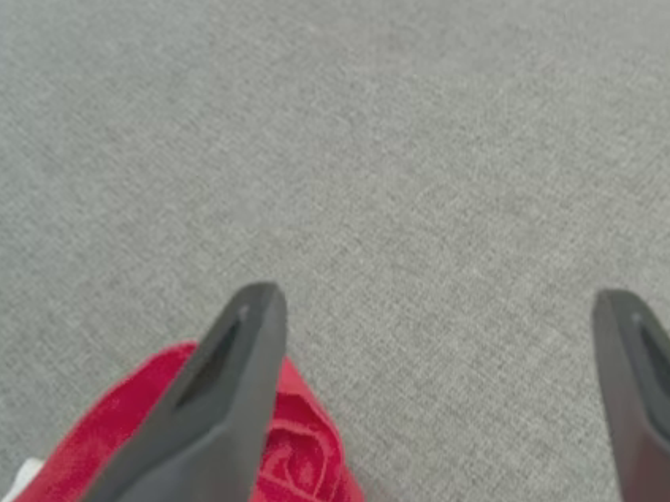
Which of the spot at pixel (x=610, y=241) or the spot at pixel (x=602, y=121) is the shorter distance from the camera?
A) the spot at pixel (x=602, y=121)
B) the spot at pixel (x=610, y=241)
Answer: B
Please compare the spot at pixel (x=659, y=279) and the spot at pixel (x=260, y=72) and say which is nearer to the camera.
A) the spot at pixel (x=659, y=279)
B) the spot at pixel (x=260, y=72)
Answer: A
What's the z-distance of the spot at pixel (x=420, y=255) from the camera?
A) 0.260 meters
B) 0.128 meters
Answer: A
